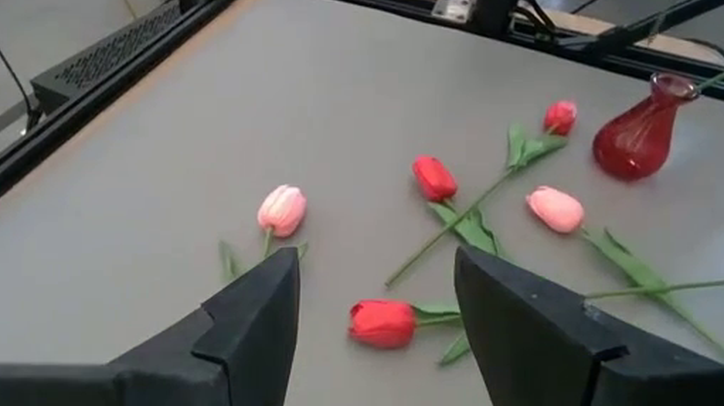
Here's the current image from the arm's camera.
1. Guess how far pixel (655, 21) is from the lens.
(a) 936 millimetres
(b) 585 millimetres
b
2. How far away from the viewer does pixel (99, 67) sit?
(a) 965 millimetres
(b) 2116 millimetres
a
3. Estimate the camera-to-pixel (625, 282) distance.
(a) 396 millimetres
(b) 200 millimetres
a
